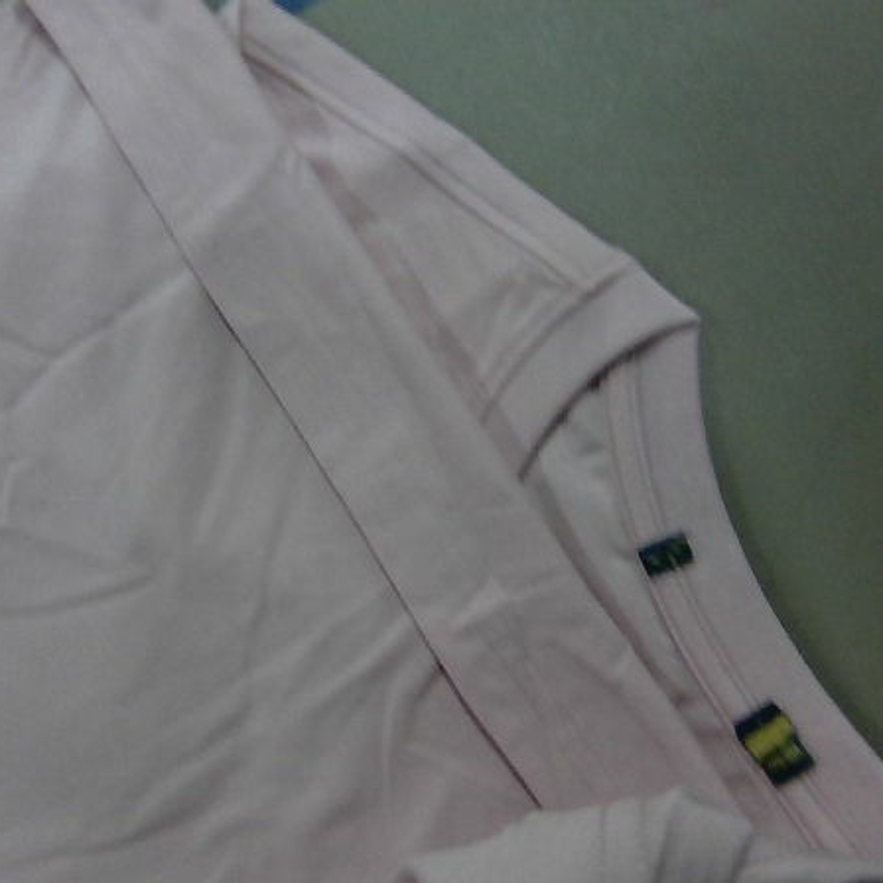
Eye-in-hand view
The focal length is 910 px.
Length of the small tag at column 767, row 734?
I make the small tag at column 767, row 734 about 18 mm.
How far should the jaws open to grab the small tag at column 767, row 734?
I'd estimate 12 mm.
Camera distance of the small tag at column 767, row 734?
The depth is 218 mm.
